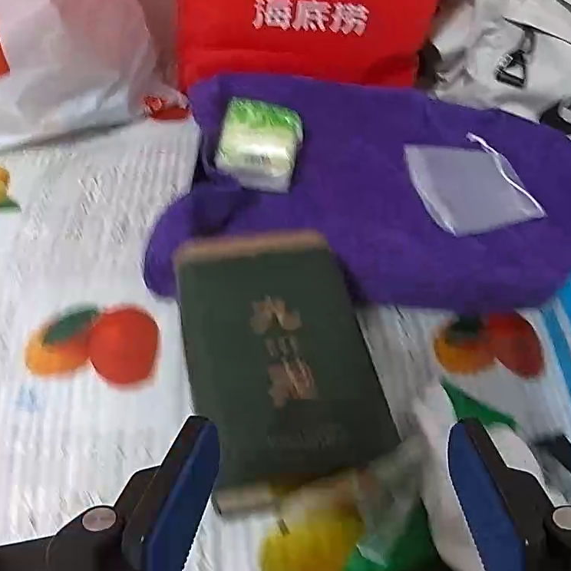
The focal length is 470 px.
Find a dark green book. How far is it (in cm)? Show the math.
Pixel: (285, 363)
Endpoints: (190, 385), (360, 328)
Apparent size = √((360 - 190)² + (385 - 328)²) = 179 px
Real size ≈ 7.7 cm
Distance from the camera = focal length × real size / apparent size = 470 × 7.7 / 179 = 20.2 cm
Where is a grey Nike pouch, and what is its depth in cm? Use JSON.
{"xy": [565, 80], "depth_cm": 39.1}
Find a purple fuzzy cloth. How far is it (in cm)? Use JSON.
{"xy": [380, 202], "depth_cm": 34.6}
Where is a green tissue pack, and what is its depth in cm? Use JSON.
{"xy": [259, 141], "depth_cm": 32.5}
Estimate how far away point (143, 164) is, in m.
0.332
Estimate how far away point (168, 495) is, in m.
0.082
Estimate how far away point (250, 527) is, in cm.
20.7
